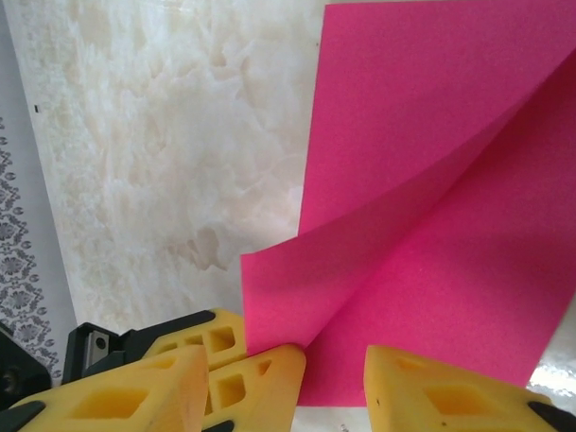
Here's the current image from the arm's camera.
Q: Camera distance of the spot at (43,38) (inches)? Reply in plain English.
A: Measured from the camera, the spot at (43,38) is 16.7 inches away.
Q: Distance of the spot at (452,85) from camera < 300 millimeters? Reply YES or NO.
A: YES
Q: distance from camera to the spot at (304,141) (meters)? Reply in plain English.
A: The range from the camera to the spot at (304,141) is 0.149 meters.
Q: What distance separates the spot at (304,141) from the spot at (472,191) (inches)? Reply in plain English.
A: A straight line from the spot at (304,141) to the spot at (472,191) would be 2.7 inches long.
